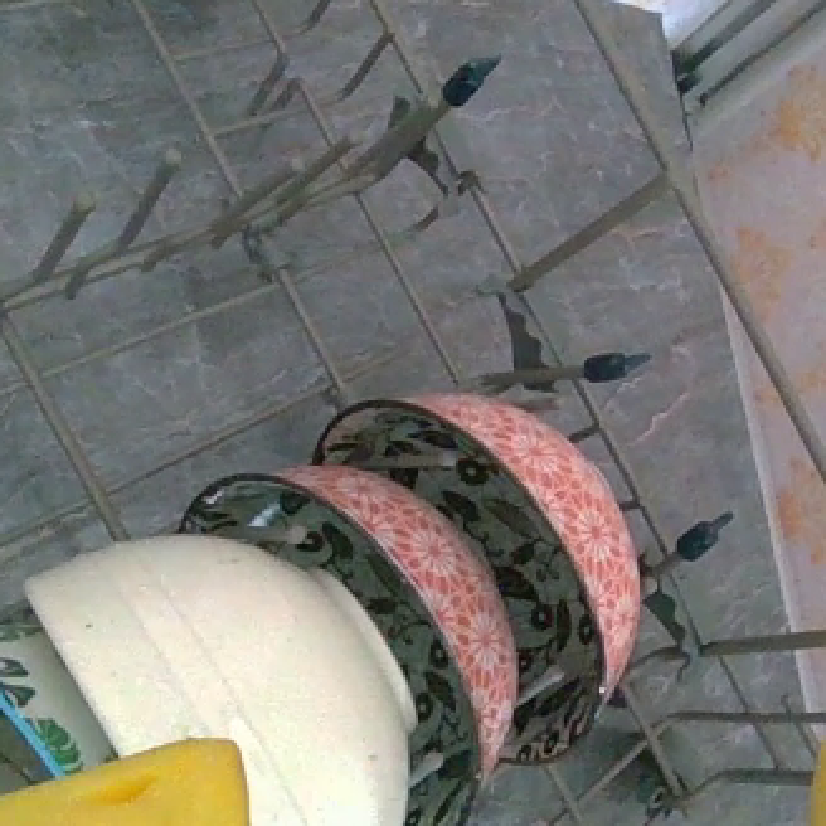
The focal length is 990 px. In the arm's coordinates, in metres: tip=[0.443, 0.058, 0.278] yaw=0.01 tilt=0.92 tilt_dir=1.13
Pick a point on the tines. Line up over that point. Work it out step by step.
Tines: at (462, 81)
Where the gripper would land: (118, 771)
Gap right in the picture ≈ 0.059 m
Gap up in the picture ≈ 0.203 m
Picture right, in the arm's axes = (cos(yaw), sin(yaw)) = (cos(0.01), sin(0.01)) = (1.000, 0.010)
Picture up, in the arm's axes = (-sin(yaw), cos(yaw)) = (-0.010, 1.000)
Move = gap right × picture right + gap up × picture up = 0.059 × (1.000, 0.010) + 0.203 × (-0.010, 1.000) = (0.057, 0.204) m
Goal = tip + move = (0.443, 0.058) + (0.057, 0.204) = (0.500, 0.262) m
Length of the move = √(0.057² + 0.204²) = 0.212 m
Lined up before moving (within 0.02 m)? 0.212 ≥ 0.02, so no
